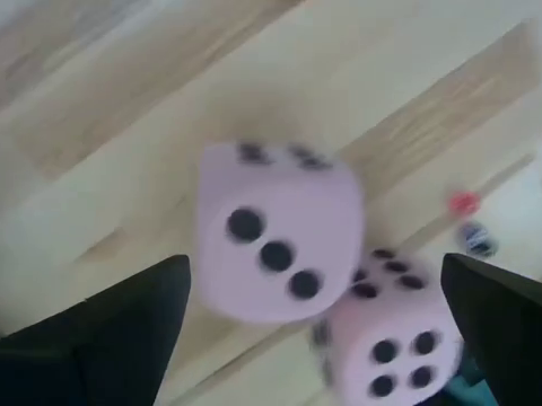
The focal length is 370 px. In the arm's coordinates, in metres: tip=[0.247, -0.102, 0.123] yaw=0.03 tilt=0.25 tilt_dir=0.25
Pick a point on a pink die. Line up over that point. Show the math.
Pink die: pixel (279, 195)
Going straight down, the gripper lands at: (280, 214)
Offset right in the image ≈ -0.001 m
Offset up in the image ≈ 0.009 m
Image right, in the arm's axes = (cos(yaw), sin(yaw)) = (cos(0.03), sin(0.03)) = (1.000, 0.030)
Image up, in the arm's axes = (-sin(yaw), cos(yaw)) = (-0.030, 1.000)
Move = offset right · image right + offset up · image up = -0.001 · (1.000, 0.030) + 0.009 · (-0.030, 1.000) = (-0.001, 0.009) m
New position = tip + move = (0.247, -0.102) + (-0.001, 0.009) = (0.246, -0.093) m
Length of the move = √((-0.001)² + 0.009²) = 0.009 m
Already lined up (within 0.02 m)? 0.009 < 0.02, so yes
